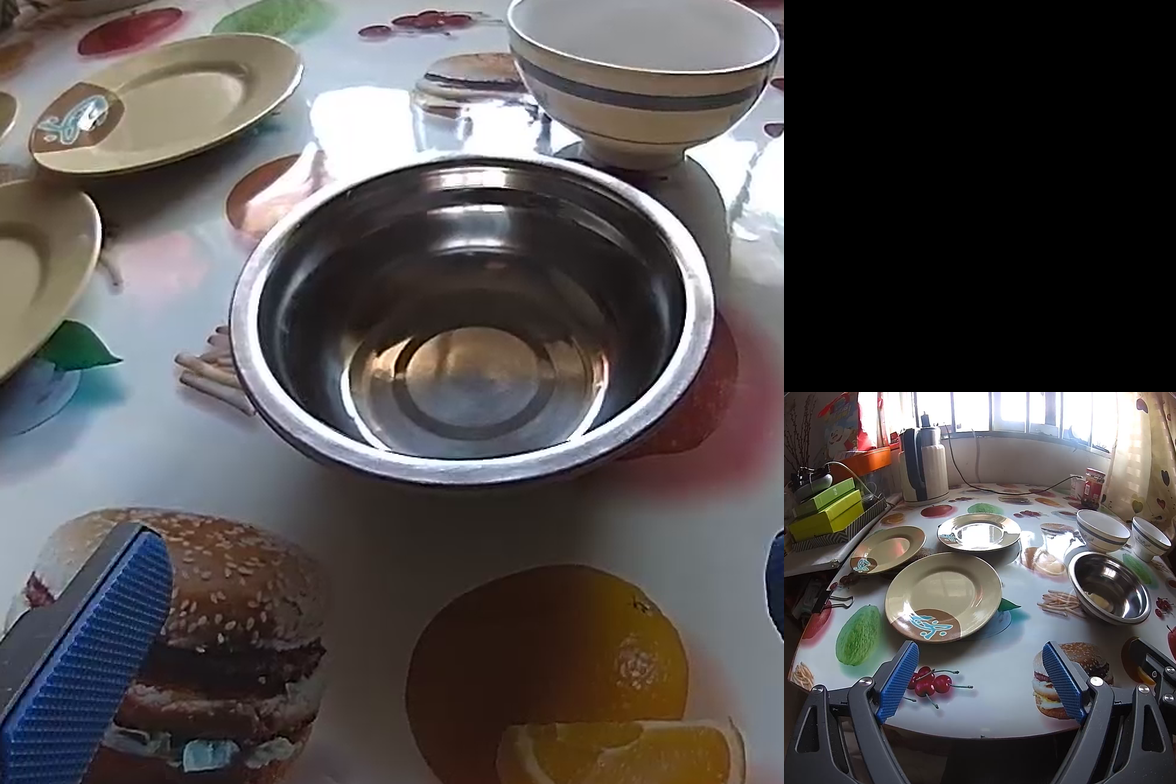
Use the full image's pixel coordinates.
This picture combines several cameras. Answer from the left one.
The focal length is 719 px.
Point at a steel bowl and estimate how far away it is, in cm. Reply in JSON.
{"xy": [473, 323], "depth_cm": 22.9}
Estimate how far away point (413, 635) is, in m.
0.16
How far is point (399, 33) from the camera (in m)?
0.41
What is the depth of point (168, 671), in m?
0.15
